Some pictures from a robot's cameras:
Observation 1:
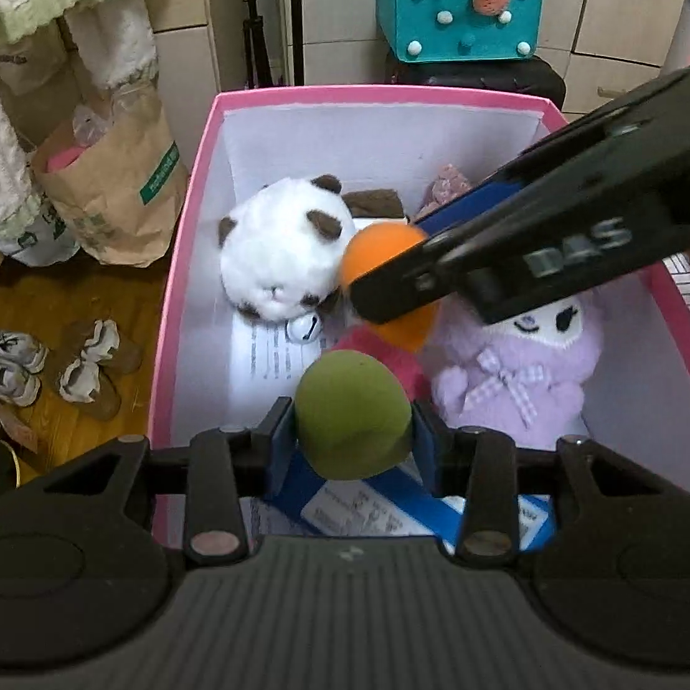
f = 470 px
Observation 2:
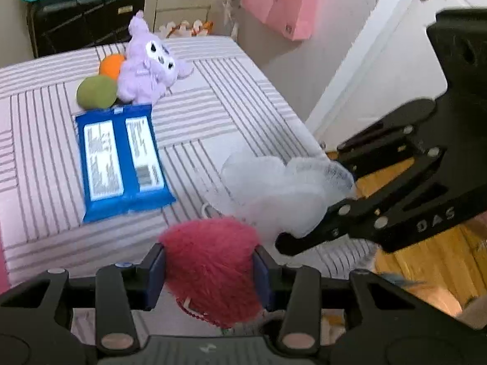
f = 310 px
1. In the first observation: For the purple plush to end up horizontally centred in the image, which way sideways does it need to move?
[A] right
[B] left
B
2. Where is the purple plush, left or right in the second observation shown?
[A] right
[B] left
B
